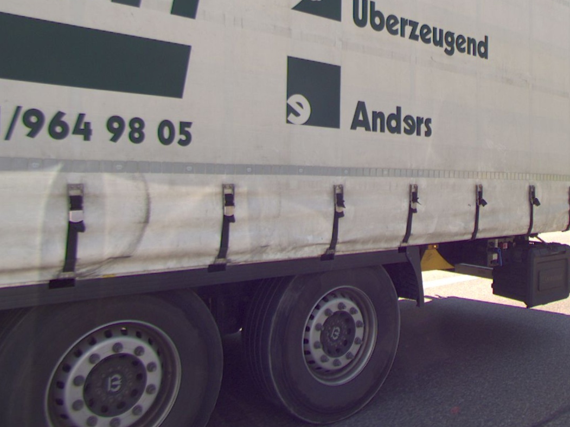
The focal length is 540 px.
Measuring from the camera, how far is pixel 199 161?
2.98 metres

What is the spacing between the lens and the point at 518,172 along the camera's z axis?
4.09 metres

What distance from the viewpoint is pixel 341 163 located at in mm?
3082

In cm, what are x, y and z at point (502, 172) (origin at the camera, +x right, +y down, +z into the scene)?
(169, -31, 398)

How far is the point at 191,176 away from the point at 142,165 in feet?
1.44

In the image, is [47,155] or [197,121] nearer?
[47,155]

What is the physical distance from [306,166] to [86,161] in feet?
3.60

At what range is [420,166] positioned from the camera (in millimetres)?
3504

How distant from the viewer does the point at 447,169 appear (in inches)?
142

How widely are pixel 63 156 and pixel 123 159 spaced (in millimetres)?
236

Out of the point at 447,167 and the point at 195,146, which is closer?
the point at 195,146

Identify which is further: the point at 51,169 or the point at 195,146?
the point at 195,146

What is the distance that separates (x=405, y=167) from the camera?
130 inches

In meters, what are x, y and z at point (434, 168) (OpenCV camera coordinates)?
(1.00, -0.29, 3.48)

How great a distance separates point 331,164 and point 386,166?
41 centimetres

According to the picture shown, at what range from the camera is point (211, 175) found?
9.67 ft

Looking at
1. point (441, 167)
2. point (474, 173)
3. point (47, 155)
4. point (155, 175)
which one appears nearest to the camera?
point (47, 155)

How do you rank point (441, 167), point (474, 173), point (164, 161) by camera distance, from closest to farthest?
point (164, 161) → point (441, 167) → point (474, 173)

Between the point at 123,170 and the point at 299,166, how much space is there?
0.89m

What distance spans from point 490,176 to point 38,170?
10.2 feet

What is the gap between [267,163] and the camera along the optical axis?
2.83 metres

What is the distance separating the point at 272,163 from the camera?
9.32 feet

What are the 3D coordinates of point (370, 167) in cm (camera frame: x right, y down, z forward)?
(57, -30, 350)
